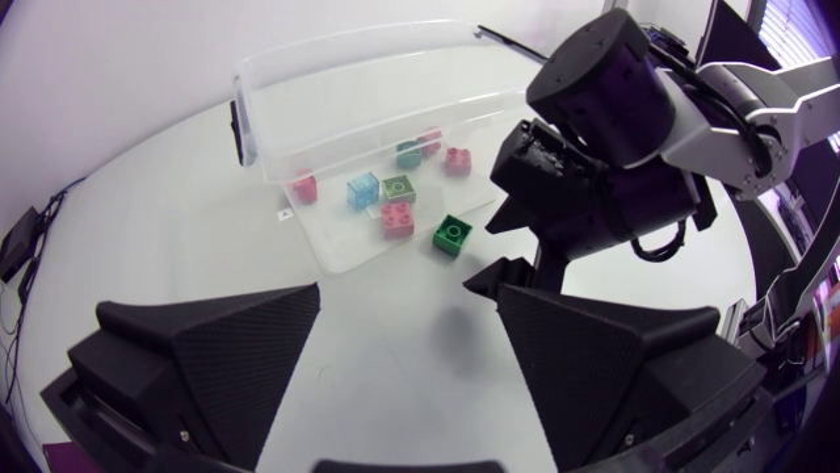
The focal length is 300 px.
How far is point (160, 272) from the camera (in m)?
0.270
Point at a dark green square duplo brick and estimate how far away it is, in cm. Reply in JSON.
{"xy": [450, 235], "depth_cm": 30.5}
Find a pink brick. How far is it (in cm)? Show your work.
Pixel: (398, 221)
Edge pixels: (395, 204), (399, 237)
Apparent size = sqrt((399 - 395)**2 + (237 - 204)**2) = 33 px
Physical size ~ 3.6 cm
Depth = focal length * physical size / apparent size = 300 * 3.6 / 33 = 32.7 cm
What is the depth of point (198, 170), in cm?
38.0
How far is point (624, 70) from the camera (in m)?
0.087
